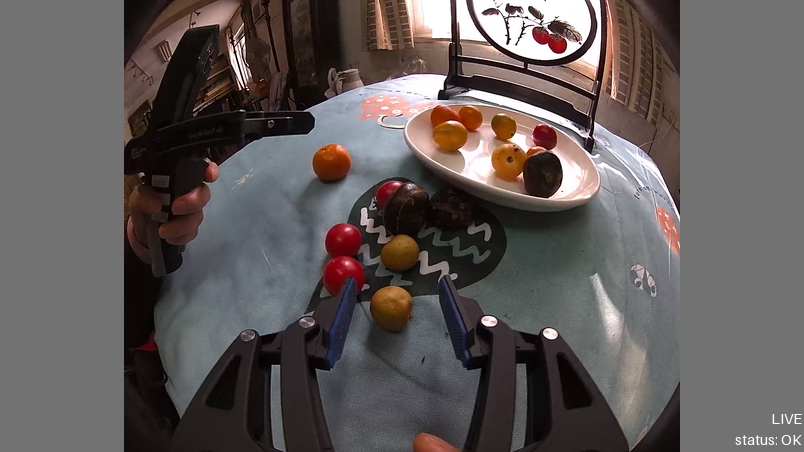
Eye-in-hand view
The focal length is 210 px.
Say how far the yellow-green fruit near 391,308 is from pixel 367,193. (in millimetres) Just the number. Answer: 134
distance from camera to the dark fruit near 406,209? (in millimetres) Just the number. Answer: 156
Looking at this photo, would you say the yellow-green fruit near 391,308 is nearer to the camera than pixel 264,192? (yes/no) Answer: Yes.
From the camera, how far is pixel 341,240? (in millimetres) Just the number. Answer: 156
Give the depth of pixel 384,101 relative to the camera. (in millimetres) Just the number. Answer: 390
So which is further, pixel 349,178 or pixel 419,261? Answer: pixel 349,178
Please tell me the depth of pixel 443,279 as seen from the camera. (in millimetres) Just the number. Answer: 112
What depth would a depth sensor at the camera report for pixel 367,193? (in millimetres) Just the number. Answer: 220
